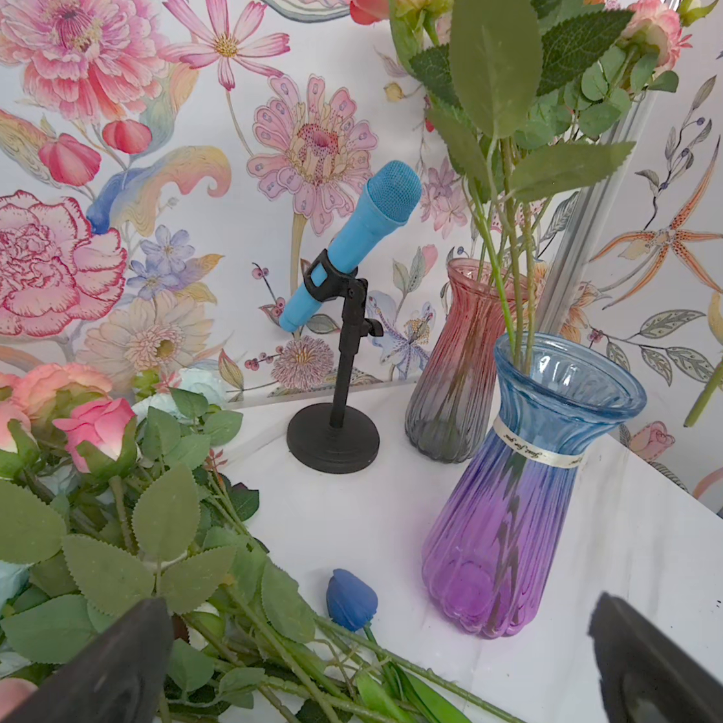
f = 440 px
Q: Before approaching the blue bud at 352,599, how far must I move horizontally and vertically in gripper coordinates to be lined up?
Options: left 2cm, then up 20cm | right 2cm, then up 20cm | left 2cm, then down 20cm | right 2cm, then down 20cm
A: left 2cm, then down 20cm
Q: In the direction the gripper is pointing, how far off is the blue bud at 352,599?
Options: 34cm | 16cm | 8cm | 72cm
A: 16cm
